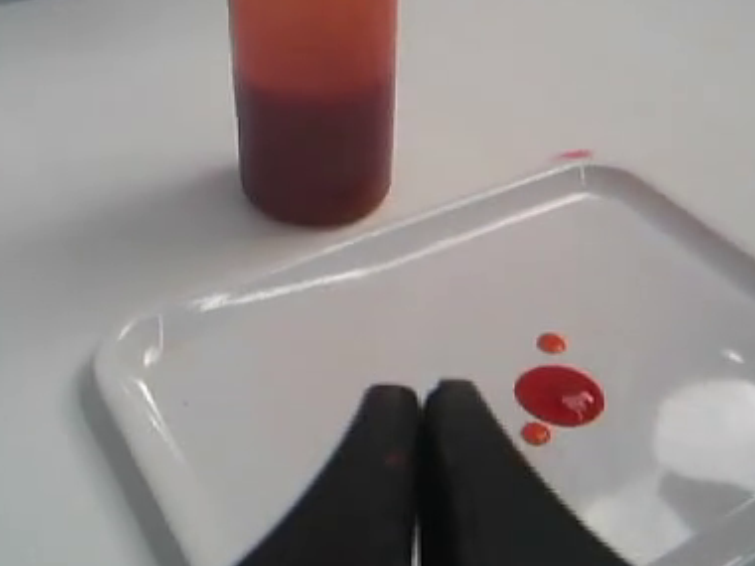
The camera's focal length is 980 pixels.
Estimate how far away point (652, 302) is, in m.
0.397
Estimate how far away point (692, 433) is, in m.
0.344
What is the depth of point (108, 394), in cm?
33.4
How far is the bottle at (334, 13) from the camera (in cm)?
38.1
